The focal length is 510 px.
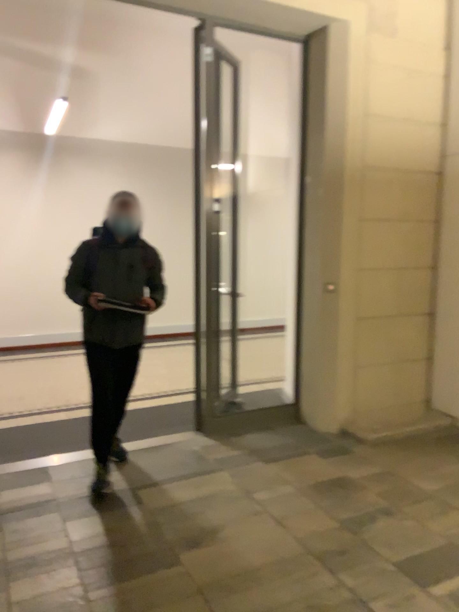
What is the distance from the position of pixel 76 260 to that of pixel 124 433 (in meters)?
1.52

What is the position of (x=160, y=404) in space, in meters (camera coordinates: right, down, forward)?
(-0.62, 0.95, 4.60)

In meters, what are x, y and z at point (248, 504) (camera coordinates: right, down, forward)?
(0.12, 1.18, 2.92)

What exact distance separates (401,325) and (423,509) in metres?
1.62

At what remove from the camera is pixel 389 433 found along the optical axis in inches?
160

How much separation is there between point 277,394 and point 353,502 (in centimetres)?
168

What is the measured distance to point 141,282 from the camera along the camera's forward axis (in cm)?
325

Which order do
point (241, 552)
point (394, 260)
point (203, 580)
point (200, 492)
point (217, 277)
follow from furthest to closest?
point (394, 260), point (217, 277), point (200, 492), point (241, 552), point (203, 580)

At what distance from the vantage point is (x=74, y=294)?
3230 mm

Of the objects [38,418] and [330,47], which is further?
[38,418]

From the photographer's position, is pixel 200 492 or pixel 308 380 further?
pixel 308 380

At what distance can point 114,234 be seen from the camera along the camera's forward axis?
3.19 m

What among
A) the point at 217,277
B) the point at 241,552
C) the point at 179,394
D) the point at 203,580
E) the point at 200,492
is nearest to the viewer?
the point at 203,580

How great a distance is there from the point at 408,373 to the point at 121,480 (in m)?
2.47

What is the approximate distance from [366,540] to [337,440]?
131cm

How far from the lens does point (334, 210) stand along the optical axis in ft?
12.8

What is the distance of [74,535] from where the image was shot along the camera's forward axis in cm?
259

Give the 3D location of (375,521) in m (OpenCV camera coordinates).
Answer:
(0.80, 1.21, 2.75)

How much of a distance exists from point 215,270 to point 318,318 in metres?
0.97

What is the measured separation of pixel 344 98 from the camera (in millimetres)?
3760

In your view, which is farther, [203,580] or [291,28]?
[291,28]

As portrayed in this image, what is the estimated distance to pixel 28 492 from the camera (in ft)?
9.92

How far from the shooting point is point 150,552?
2.47 m
